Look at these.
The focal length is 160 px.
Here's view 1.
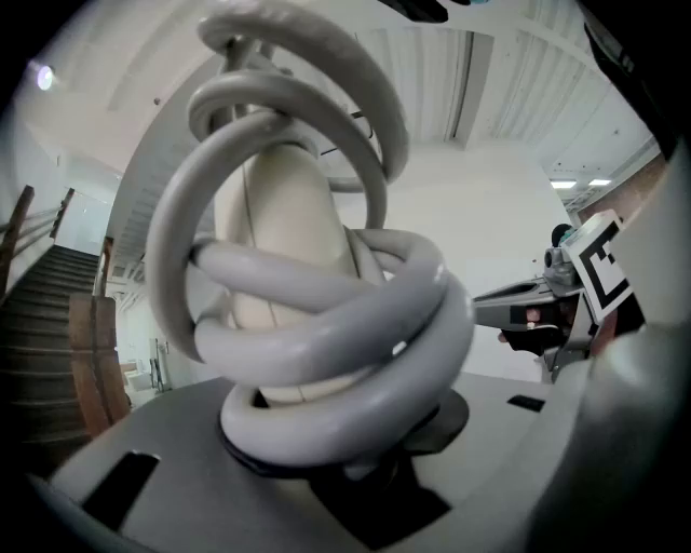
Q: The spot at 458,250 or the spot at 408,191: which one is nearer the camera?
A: Should be the spot at 458,250.
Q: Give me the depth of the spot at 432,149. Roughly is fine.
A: 1225mm, roughly.
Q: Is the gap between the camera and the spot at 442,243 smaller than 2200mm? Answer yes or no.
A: Yes
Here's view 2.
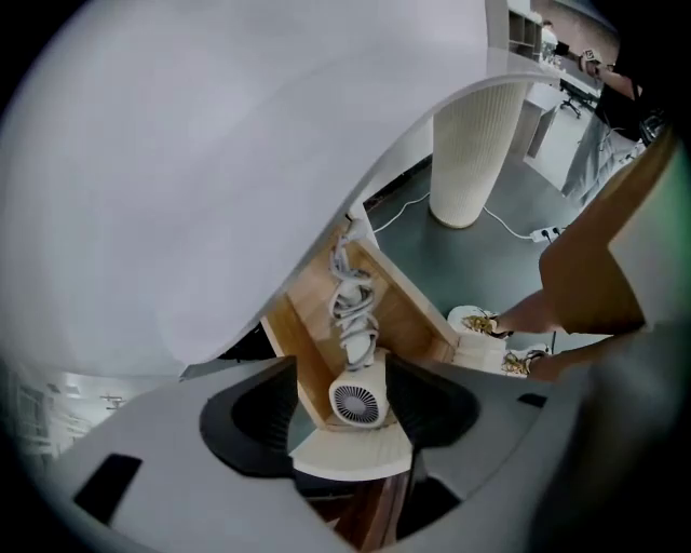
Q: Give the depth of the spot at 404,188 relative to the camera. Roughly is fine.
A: About 1005mm from the camera.
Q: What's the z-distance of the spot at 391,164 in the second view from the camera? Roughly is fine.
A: It's 902mm away.
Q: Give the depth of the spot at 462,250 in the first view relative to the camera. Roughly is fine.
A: It's roughly 1050mm from the lens.
